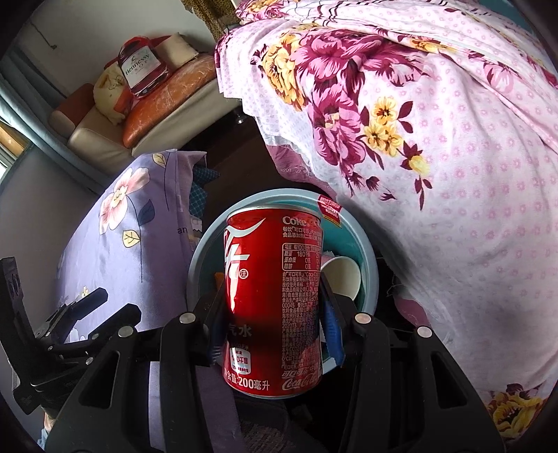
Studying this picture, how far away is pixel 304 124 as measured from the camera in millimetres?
294

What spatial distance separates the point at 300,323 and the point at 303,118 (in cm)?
28.0

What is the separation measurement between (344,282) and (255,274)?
19.3 centimetres

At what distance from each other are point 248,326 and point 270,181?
0.854 metres

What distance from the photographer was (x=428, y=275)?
17.7 centimetres

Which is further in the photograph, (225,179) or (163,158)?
(225,179)

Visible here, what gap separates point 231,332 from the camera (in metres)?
0.087

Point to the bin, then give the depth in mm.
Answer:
(371, 272), 193 mm

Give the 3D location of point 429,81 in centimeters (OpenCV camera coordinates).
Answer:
(12.1, -11.4, 10.7)

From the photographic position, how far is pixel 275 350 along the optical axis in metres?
0.081

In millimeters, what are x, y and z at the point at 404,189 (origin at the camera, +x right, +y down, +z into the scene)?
(113, -32, 163)

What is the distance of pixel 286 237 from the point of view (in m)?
0.093

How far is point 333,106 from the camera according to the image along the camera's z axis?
0.636 feet

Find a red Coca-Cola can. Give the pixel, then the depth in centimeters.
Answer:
[272, 279], 8.8 centimeters

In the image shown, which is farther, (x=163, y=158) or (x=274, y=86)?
(x=163, y=158)

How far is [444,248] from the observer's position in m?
0.138

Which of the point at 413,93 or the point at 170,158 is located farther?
the point at 170,158

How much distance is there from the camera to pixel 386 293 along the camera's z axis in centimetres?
31.6

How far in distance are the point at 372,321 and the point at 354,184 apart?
182mm
